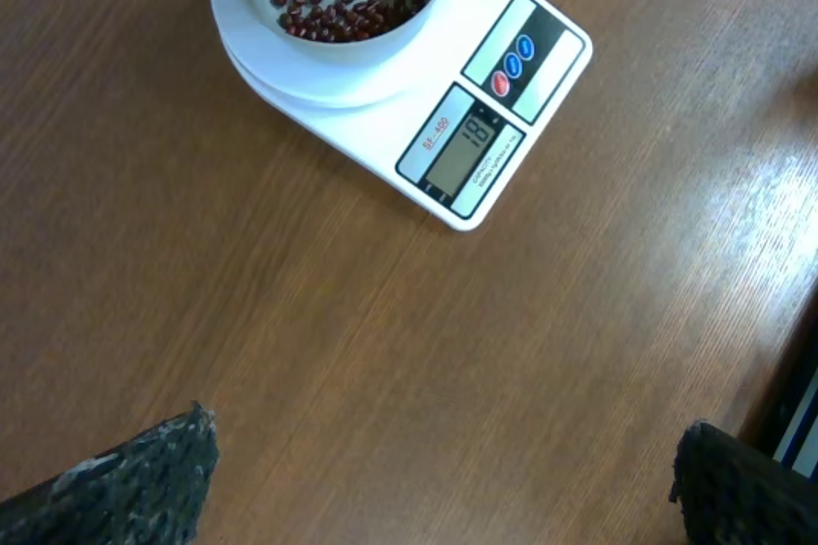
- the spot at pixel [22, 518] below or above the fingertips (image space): below
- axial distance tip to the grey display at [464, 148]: 9.4 inches
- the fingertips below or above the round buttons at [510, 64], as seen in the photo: below
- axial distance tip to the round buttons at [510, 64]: 10.5 inches
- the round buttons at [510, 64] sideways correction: right by 1.4 inches
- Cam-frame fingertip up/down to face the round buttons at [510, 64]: up
